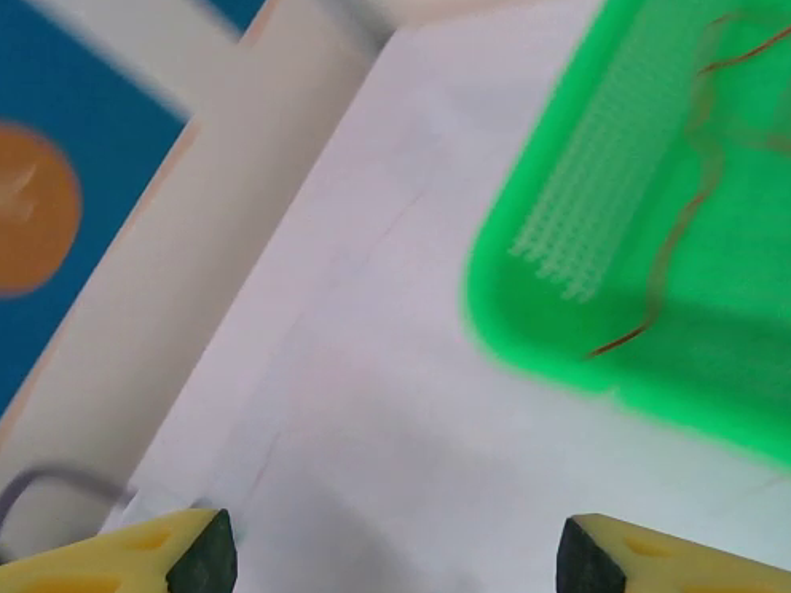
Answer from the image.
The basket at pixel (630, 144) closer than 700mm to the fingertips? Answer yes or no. Yes
